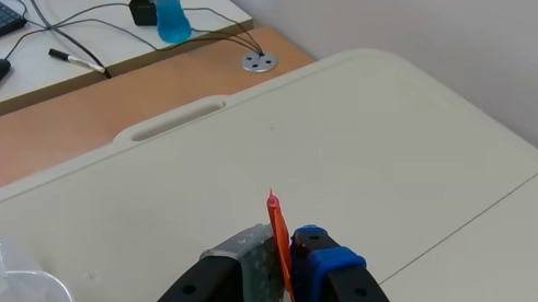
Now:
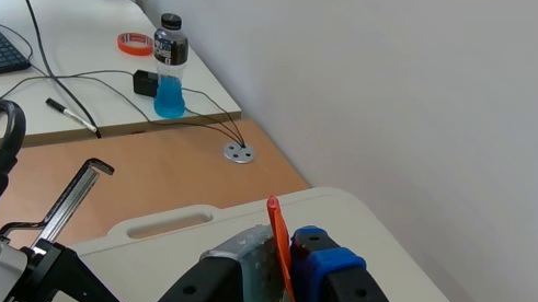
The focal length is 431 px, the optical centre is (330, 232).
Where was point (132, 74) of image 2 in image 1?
[127, 5]
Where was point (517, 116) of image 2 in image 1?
out of view
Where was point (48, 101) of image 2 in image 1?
[51, 52]
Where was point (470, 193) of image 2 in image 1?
[536, 14]
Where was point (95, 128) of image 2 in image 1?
[103, 68]
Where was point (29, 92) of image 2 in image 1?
[30, 48]
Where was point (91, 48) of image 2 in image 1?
out of view
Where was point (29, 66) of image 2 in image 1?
[25, 22]
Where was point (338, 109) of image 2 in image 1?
out of view
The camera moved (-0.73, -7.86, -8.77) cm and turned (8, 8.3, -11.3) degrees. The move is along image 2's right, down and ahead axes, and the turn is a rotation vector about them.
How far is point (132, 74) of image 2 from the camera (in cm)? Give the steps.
Same point in image 1: (127, 5)
Lens distortion: small
Corrected for the turn = (127, 5) rotated by (-8, -8.3, 11.3) degrees = (107, 23)
Parallax in y = 23 - 74 = -51 px
Pixels from centre = 23 - 232 = -209 px
Depth = (focal length × move down - pixels from centre × move ahead) / parallax = (431 × (-7.86) - (-209) × (-8.77)) / (-51) = (-3387.66 - 1832.93) / (-51) = -5220.59 / (-51) = 102.4 cm
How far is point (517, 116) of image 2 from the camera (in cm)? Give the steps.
Same point in image 1: out of view, so can't triangulate
Depth by eye ≈ 55.6 cm
